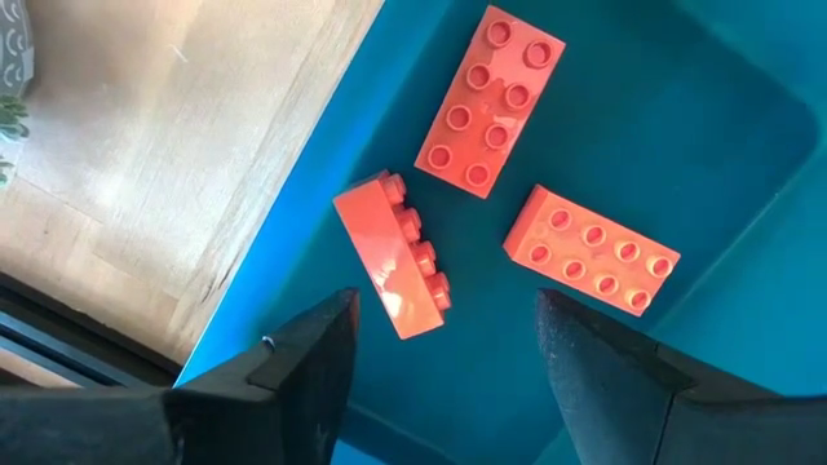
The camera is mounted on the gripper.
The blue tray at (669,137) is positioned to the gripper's right.
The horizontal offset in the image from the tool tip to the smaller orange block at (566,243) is 5.1 centimeters right.
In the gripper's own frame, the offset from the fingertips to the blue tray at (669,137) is 9.9 centimeters right, 3.4 centimeters up and 8.6 centimeters forward.
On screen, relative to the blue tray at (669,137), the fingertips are lower.
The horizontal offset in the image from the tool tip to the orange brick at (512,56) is 2.5 centimeters right.
